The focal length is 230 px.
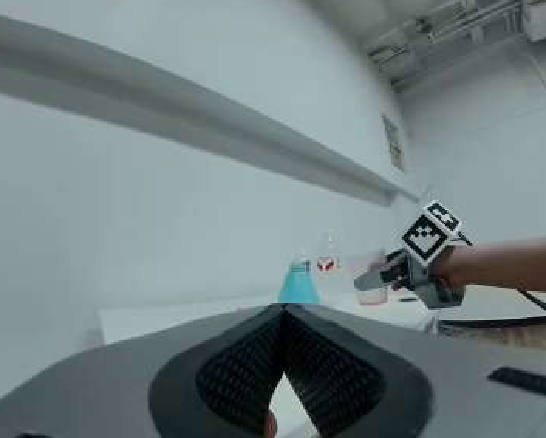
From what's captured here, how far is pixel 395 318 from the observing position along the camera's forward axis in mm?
483

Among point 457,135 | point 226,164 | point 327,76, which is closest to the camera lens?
point 226,164

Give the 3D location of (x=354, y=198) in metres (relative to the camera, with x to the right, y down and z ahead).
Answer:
(0.566, -0.133, 1.554)

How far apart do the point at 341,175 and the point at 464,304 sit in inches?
76.22

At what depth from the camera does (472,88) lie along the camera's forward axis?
1851 mm

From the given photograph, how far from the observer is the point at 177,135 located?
2.561 feet

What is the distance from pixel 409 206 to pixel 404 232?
2.13m

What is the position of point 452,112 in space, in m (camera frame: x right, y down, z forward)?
(2.007, -1.148, 2.036)

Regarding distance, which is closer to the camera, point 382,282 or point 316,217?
point 382,282

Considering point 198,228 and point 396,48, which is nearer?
point 198,228

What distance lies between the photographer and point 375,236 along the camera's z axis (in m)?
1.69

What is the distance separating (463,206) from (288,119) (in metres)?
2.14

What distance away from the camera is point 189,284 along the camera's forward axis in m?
0.76

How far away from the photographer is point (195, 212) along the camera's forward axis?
80.4cm

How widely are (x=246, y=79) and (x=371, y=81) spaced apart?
66.54 inches

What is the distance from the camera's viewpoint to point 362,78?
1.75 m

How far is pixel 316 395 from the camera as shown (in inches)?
3.35

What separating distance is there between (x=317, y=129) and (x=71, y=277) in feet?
3.83

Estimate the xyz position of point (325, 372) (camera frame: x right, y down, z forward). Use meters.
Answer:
(0.019, 0.059, 0.082)

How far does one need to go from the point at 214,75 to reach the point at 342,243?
1126 mm

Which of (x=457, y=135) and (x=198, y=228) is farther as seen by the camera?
(x=457, y=135)

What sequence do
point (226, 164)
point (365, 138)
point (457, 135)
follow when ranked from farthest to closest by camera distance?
point (457, 135) → point (365, 138) → point (226, 164)

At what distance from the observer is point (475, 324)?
71.73 inches
